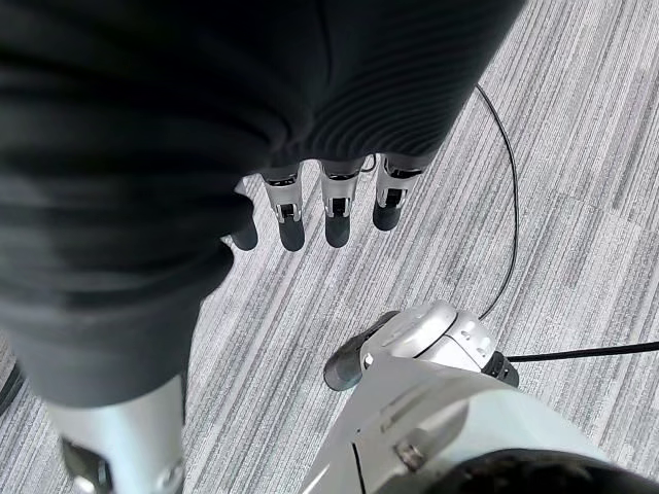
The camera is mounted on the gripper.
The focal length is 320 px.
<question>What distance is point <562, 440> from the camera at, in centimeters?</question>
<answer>9.7 cm.</answer>
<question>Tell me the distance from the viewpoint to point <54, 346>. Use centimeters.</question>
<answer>6.4 cm.</answer>
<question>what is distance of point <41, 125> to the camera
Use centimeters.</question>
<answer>4.5 cm.</answer>
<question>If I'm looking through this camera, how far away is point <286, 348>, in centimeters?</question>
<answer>58.5 cm.</answer>
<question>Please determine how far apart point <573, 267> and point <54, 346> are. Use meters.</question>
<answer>0.734 m.</answer>
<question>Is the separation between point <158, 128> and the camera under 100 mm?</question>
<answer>Yes.</answer>
